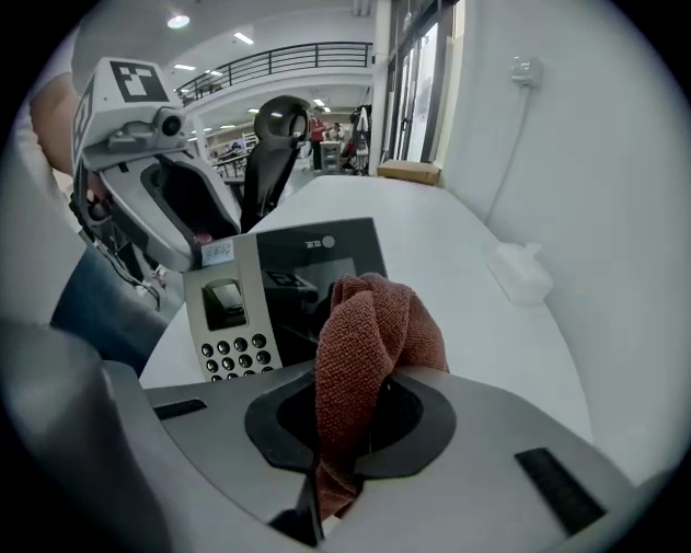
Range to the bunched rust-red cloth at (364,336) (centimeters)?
6.7
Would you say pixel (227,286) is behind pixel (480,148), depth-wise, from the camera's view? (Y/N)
N.
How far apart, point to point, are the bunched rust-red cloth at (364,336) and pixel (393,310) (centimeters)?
2.1
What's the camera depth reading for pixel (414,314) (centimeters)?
8.5
